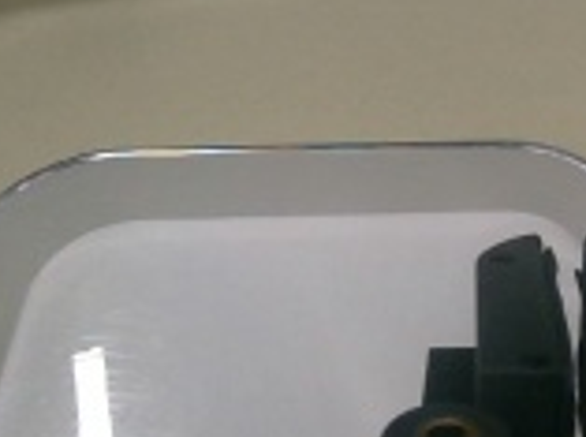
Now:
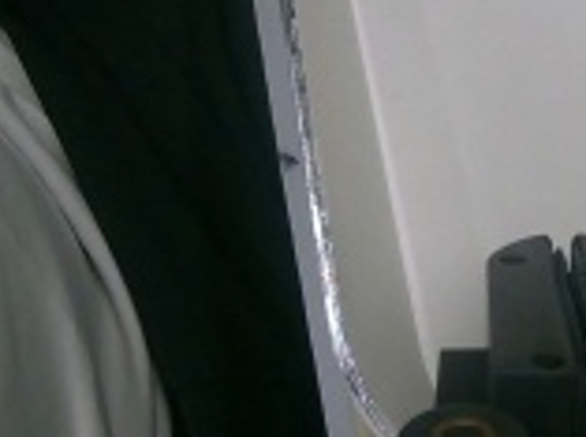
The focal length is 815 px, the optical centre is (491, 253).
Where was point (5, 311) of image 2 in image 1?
out of view
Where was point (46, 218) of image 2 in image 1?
out of view
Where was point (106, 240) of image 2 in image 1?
out of view
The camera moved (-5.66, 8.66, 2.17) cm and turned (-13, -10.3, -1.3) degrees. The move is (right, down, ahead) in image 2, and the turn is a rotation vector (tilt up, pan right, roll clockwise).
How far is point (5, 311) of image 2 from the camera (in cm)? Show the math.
Match in image 1: out of view, so can't triangulate
Estimated depth ≈ 19.1 cm
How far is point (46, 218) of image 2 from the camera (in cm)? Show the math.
Match in image 1: out of view, so can't triangulate
Estimated depth ≈ 21.8 cm
